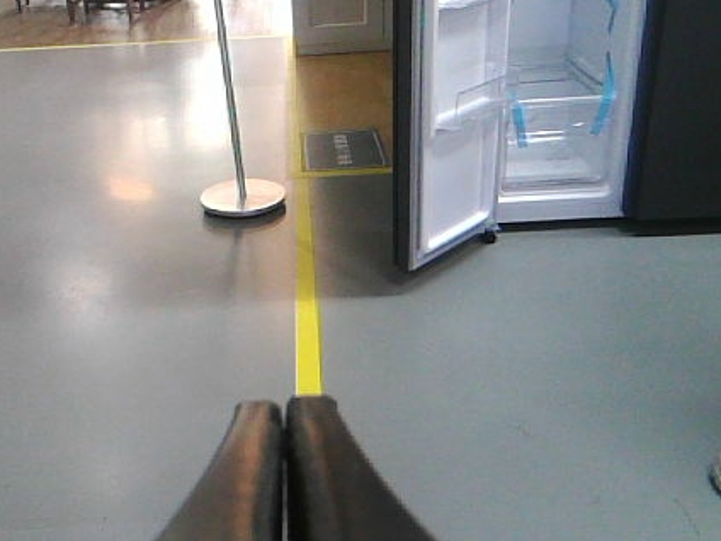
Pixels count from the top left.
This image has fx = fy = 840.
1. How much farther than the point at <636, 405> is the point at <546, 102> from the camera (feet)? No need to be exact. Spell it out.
Two feet
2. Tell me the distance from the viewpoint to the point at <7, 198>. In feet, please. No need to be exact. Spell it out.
Nine feet
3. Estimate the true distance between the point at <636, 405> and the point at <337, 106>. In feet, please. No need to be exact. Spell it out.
Seven feet
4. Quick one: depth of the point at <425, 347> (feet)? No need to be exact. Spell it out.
Six feet
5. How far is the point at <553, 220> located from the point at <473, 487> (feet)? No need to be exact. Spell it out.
Four feet
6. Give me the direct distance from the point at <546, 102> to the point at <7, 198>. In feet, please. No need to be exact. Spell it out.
Six feet
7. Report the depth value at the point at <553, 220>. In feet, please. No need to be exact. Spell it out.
Eight feet
